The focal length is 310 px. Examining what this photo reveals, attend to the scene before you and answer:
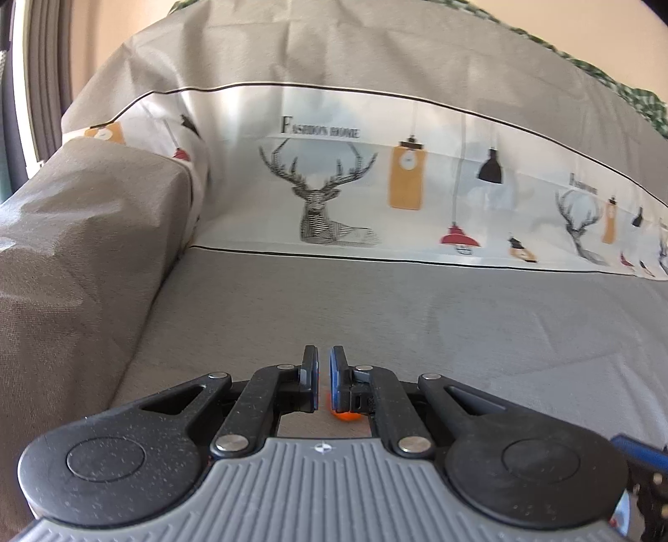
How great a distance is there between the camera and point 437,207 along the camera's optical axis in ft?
1.738

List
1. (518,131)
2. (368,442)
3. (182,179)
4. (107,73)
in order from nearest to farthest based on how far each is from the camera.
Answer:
1. (368,442)
2. (182,179)
3. (107,73)
4. (518,131)

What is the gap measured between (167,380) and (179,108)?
0.414m

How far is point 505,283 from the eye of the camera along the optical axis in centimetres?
44.0

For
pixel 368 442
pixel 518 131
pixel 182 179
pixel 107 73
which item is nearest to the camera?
pixel 368 442

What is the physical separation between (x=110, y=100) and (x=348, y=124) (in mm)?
425

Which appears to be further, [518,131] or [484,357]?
[518,131]

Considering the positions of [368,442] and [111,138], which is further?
[111,138]

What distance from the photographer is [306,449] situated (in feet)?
0.195

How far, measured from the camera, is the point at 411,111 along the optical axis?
461mm

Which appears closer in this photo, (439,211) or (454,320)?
(454,320)

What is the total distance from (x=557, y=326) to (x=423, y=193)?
322 millimetres

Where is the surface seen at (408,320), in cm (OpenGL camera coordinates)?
(10.1, -5.2, -36.7)

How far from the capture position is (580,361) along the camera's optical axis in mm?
320

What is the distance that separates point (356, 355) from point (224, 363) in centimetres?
13.5

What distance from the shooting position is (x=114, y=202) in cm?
24.6

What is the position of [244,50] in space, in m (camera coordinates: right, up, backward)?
(-0.132, 0.368, -0.394)

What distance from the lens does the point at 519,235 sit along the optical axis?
0.545 meters

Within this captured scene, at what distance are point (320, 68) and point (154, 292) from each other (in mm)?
415

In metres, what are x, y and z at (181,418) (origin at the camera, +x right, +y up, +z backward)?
(-0.036, -0.035, -0.066)

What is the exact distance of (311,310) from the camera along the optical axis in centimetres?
36.5

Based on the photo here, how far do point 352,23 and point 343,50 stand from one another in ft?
0.195

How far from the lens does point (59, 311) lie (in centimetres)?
15.7
